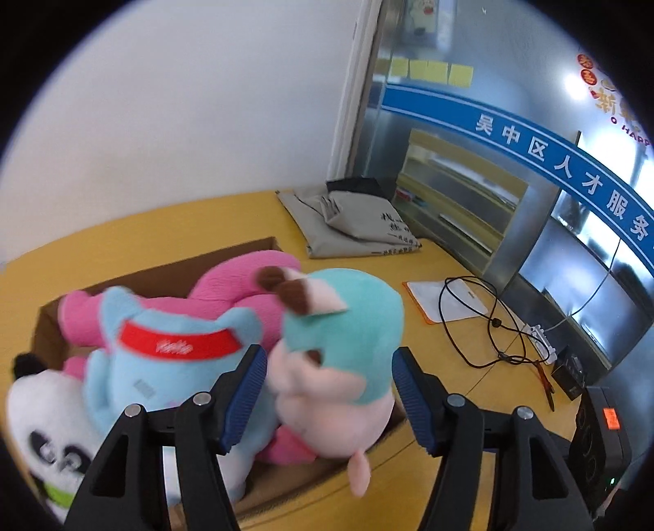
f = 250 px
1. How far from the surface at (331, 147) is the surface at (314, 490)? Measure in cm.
91.9
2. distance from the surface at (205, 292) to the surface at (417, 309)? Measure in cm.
37.2
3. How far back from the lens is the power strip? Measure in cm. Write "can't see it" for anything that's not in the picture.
42.1
